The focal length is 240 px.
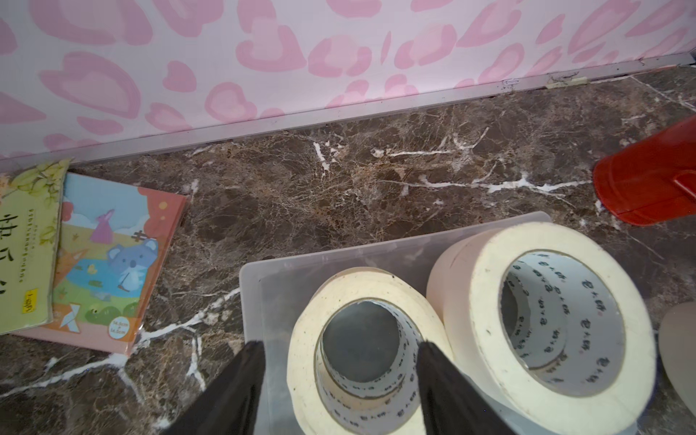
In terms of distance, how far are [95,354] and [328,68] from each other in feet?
1.141

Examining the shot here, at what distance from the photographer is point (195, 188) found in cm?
27.5

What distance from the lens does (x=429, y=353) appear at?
0.085 meters

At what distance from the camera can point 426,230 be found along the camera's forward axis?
0.908 ft

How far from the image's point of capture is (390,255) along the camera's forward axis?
0.264 metres

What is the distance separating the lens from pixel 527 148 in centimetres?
32.0

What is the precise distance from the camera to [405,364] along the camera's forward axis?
206mm

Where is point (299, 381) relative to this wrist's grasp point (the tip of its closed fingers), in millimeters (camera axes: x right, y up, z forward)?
(-28, -50, 64)

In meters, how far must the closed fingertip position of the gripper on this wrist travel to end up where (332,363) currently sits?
0.158

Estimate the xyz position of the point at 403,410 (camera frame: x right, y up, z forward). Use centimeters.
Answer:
(4.3, -12.6, 16.9)

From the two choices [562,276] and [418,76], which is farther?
[418,76]

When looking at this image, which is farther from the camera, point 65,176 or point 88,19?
point 65,176

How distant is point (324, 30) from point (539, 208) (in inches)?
12.12

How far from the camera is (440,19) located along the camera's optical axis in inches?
9.99

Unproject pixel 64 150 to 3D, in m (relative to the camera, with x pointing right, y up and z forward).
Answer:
(-0.320, 0.071, 0.281)

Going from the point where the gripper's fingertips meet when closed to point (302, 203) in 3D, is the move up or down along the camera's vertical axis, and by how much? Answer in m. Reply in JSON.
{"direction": "up", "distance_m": 0.064}

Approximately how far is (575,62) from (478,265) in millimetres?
401

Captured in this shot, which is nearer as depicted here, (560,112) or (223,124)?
(223,124)

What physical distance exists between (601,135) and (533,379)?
370 mm

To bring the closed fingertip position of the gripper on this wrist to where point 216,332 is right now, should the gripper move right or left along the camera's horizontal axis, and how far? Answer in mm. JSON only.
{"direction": "left", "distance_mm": 119}

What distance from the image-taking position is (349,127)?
313 millimetres

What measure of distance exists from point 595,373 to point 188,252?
0.337 meters

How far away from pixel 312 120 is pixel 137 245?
0.754 feet

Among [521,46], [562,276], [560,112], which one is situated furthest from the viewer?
[560,112]

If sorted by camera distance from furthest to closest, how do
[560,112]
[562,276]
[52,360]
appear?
[560,112], [52,360], [562,276]

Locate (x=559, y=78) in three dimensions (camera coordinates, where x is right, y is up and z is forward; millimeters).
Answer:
(324, 191, 362)

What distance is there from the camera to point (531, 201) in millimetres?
297
